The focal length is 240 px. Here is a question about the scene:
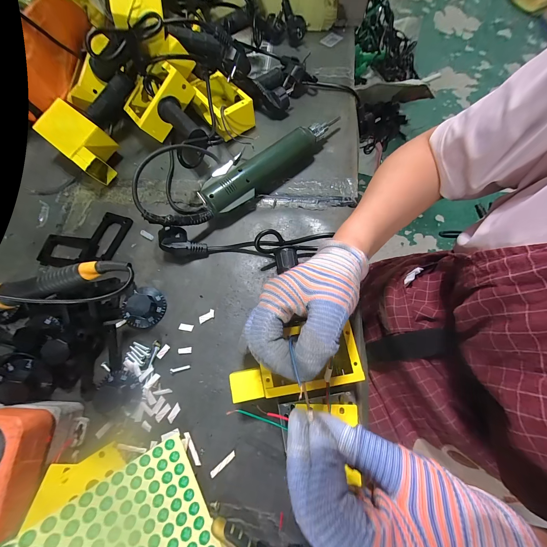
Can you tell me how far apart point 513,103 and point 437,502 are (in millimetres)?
291

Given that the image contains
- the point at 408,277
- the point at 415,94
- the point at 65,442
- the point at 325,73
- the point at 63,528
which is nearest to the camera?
the point at 63,528

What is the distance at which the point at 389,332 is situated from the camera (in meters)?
0.32

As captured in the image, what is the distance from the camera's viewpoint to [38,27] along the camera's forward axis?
0.36 meters

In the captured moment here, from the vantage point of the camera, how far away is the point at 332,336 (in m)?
0.16

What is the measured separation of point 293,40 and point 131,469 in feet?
2.34

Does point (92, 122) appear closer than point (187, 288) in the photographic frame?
No

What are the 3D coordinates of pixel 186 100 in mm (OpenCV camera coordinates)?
(-136, -270, 376)

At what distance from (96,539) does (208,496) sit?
9.1 centimetres

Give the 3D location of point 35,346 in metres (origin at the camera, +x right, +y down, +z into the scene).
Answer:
(-0.266, 0.081, 0.270)

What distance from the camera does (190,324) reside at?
0.29 metres

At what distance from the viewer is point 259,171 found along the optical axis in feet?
1.09

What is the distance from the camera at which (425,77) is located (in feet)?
4.98

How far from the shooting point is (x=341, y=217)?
1.118ft

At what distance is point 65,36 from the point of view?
0.39 meters

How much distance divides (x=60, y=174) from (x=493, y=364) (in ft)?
2.01

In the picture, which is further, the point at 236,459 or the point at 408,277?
the point at 408,277

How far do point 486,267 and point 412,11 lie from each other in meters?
2.73

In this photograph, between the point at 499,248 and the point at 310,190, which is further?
the point at 310,190

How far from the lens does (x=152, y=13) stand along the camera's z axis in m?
0.32

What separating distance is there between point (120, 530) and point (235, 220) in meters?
0.34

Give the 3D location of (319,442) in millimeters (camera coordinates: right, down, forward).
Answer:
(27, 100, 143)

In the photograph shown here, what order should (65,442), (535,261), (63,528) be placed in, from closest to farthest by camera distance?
(535,261) → (63,528) → (65,442)
